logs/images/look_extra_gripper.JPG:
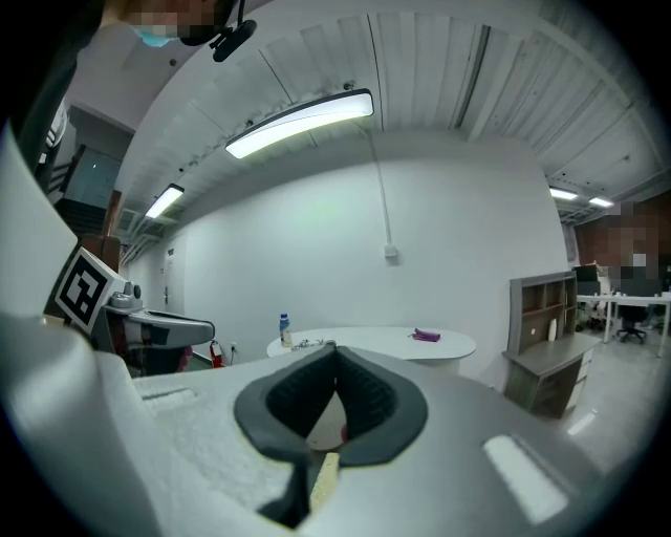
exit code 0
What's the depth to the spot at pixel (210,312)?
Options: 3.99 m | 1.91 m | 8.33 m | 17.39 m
1.91 m

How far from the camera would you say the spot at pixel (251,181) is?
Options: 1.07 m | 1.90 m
1.90 m

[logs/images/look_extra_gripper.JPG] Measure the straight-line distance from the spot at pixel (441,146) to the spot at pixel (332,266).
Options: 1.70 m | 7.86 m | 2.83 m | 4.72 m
1.70 m

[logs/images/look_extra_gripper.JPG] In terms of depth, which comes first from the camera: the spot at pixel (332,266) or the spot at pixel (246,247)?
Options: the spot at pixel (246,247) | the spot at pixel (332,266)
the spot at pixel (332,266)

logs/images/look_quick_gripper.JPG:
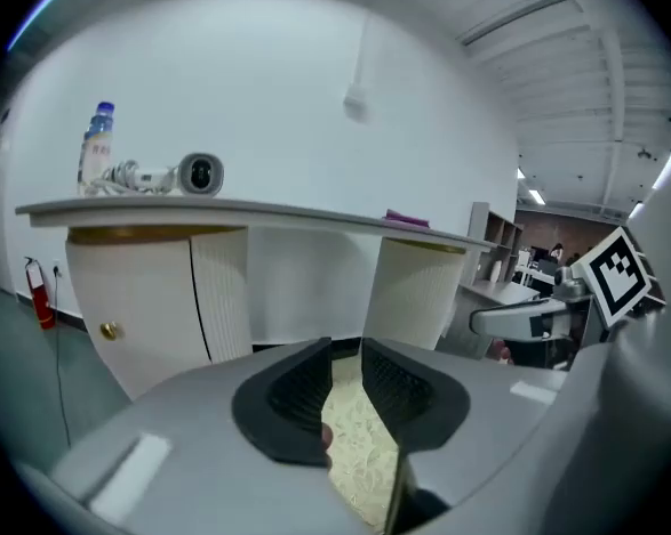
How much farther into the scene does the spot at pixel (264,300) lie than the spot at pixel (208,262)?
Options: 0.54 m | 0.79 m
0.54 m

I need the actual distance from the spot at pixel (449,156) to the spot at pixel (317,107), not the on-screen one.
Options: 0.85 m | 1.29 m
0.85 m

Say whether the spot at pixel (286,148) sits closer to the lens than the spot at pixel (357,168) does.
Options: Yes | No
Yes

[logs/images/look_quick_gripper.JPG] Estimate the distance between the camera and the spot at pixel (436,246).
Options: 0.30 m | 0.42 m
0.42 m

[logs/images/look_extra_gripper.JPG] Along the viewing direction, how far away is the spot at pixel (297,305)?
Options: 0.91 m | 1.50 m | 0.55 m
1.50 m

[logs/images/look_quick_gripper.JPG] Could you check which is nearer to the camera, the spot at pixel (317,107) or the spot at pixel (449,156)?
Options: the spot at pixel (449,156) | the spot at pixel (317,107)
the spot at pixel (317,107)

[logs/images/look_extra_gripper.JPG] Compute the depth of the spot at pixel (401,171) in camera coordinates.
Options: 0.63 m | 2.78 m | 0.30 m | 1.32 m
1.32 m

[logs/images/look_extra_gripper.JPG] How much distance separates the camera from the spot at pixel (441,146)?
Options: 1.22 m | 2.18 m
1.22 m

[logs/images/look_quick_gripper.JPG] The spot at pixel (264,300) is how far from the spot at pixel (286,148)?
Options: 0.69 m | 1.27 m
0.69 m

